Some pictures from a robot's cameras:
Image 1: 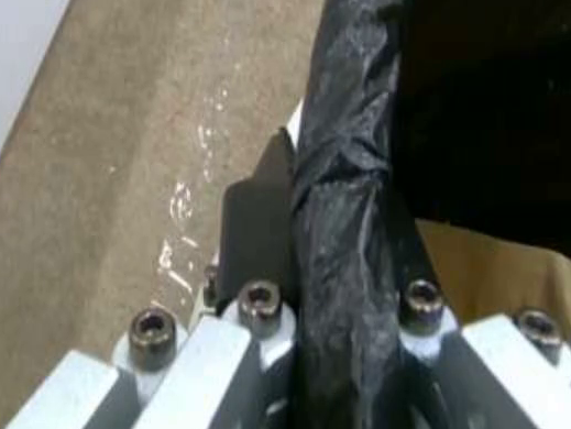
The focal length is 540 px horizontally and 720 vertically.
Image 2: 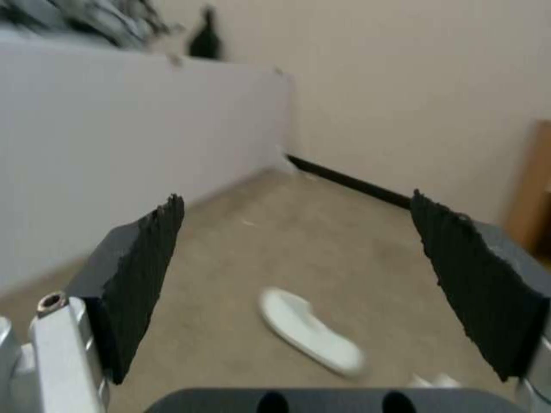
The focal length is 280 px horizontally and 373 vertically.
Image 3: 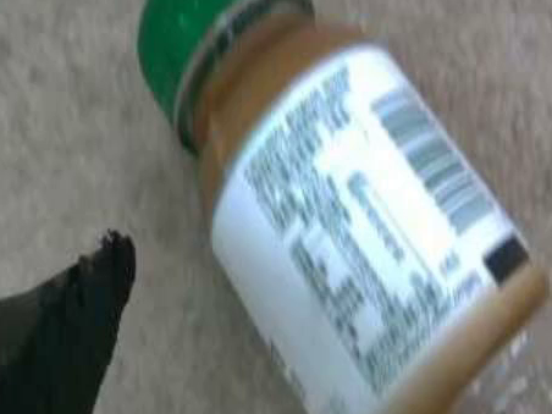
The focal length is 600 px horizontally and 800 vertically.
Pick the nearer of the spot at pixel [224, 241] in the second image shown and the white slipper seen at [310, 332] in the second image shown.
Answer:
The white slipper seen at [310, 332] in the second image shown.
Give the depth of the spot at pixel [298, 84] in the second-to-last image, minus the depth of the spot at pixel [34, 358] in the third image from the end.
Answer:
106.5 cm.
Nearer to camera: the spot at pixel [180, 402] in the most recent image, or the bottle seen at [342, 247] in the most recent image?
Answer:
The bottle seen at [342, 247] in the most recent image.
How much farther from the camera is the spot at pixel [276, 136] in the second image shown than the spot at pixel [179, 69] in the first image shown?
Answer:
89.9 cm.
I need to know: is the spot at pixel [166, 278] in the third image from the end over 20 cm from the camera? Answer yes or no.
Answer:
Yes.
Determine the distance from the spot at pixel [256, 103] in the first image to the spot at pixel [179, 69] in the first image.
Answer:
9.9 cm.
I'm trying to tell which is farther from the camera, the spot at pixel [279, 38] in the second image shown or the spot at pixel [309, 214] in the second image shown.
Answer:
The spot at pixel [279, 38] in the second image shown.
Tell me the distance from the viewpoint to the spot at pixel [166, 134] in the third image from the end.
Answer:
60.2 cm.
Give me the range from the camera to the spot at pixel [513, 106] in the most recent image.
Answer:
17.5 cm.
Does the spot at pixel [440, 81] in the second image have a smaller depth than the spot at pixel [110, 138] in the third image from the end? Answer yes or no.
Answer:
No.
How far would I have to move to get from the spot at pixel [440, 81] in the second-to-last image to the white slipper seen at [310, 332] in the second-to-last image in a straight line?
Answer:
107.6 cm.
